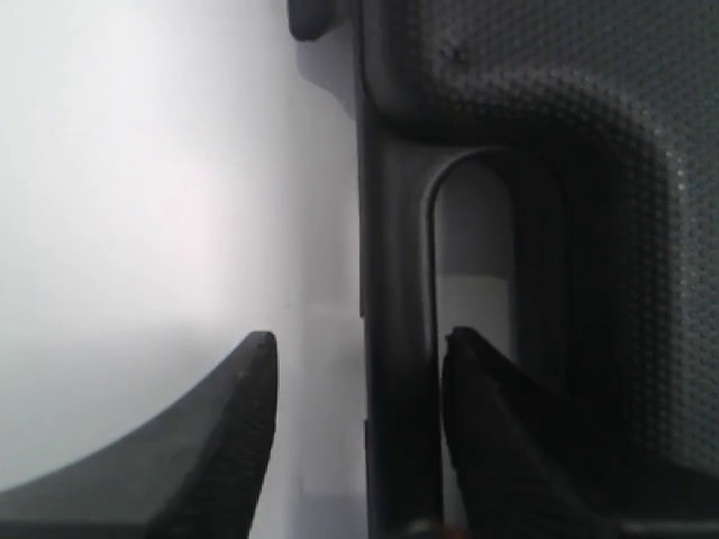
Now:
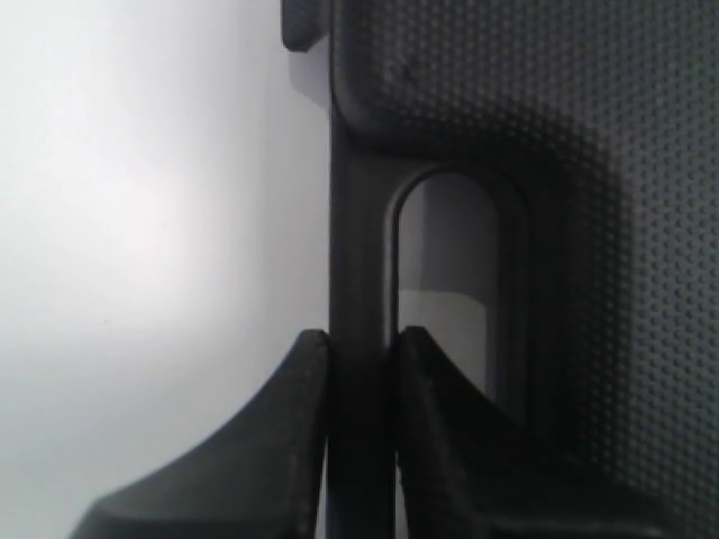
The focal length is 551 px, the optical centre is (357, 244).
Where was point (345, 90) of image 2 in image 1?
moved
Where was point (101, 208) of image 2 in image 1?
out of view
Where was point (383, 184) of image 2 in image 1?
moved
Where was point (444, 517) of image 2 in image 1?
on the gripper
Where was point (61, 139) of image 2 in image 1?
out of view
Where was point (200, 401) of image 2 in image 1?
out of view
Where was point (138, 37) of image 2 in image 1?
out of view
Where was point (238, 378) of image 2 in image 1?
out of view
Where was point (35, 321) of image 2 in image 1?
out of view
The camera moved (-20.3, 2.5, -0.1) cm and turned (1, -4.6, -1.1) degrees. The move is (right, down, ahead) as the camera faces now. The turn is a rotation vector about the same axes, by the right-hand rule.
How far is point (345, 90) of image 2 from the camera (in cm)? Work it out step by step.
Match in image 1: it moved, so can't triangulate
Estimated depth ≈ 9.8 cm
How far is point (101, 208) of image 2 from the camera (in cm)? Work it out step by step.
Match in image 1: out of view, so can't triangulate
Estimated depth ≈ 14.8 cm
